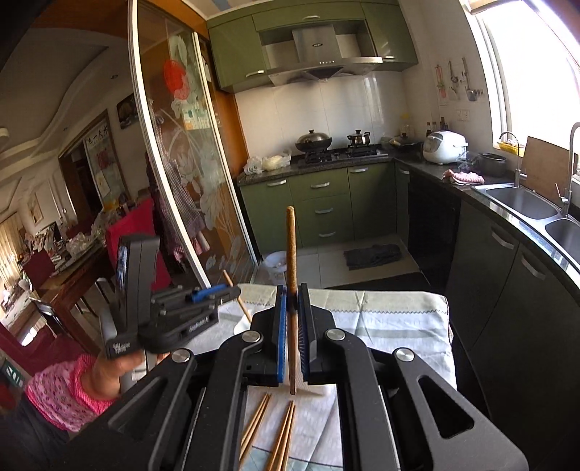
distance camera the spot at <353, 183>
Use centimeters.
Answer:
168 centimeters
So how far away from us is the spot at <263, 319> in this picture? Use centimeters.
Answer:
9 centimeters
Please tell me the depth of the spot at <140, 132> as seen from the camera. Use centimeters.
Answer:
205 centimeters
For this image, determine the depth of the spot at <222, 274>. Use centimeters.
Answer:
132 centimeters
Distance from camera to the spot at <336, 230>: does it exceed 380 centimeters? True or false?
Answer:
false
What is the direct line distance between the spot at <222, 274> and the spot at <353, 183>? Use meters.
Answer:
1.18 meters
